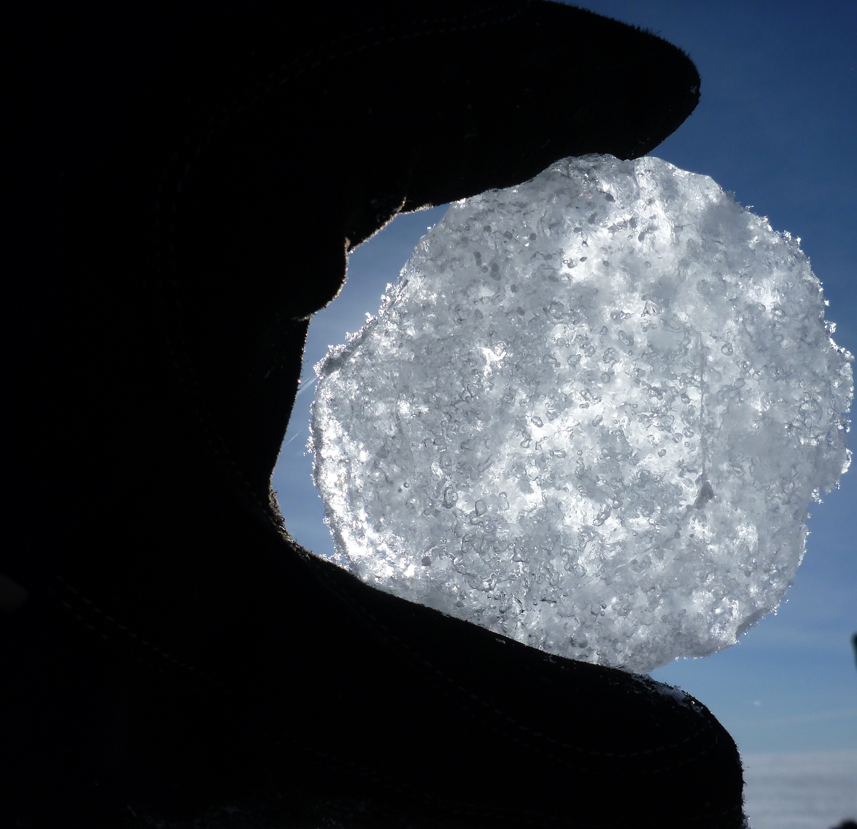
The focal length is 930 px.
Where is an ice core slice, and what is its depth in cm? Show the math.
Pixel: (590, 417)
Endpoints: (329, 515), (830, 327)
Apparent span = √((830 − 329)² + (515 − 327)²) = 535 px
True span ≈ 8.0 cm
Depth = focal length × true span / apparent span = 930 × 8.0 / 535 = 13.9 cm
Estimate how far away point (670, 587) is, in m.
0.138
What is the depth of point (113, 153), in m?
0.097
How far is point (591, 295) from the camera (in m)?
0.135
